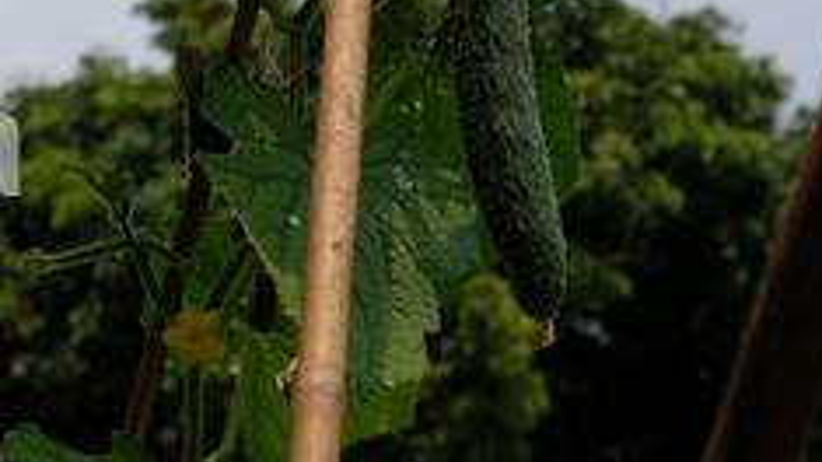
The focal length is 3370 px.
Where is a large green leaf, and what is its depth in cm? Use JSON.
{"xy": [390, 211], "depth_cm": 149.0}
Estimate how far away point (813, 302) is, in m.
1.01
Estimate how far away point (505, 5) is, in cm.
143.2
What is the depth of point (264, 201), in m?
1.45
